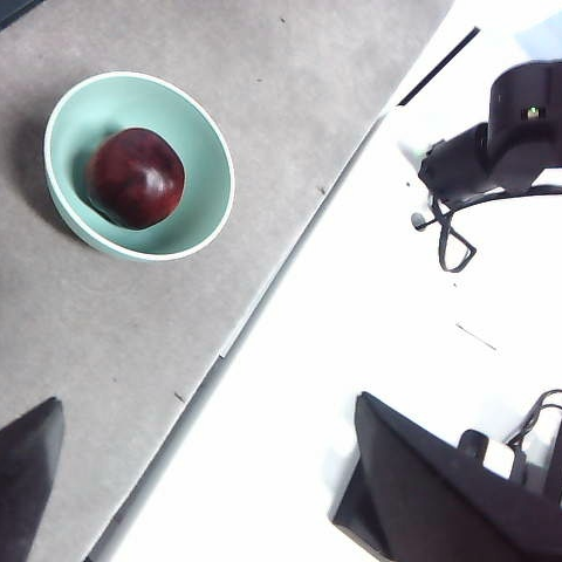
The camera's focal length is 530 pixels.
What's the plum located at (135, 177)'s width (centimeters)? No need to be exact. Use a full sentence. The plum located at (135, 177) is approximately 6 centimeters in width.
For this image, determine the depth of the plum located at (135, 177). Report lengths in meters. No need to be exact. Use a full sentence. The estimated depth of the plum located at (135, 177) from the camera is 0.31 meters.
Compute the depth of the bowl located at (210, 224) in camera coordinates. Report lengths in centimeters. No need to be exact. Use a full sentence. The distance from the camera to the bowl located at (210, 224) is 34 centimeters.
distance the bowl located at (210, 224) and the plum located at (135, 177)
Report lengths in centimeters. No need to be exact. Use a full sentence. The segment joining the bowl located at (210, 224) and the plum located at (135, 177) has a length of 6 centimeters.
